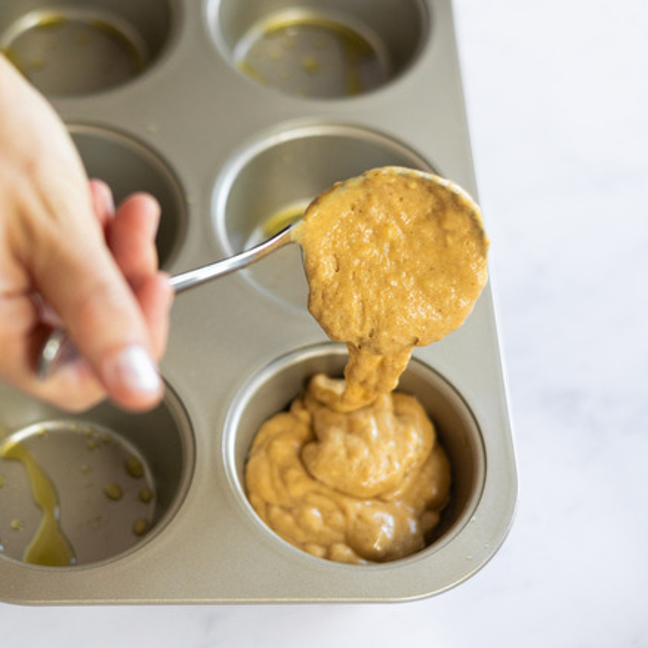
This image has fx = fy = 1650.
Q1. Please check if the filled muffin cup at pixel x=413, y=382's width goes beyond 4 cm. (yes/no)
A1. yes

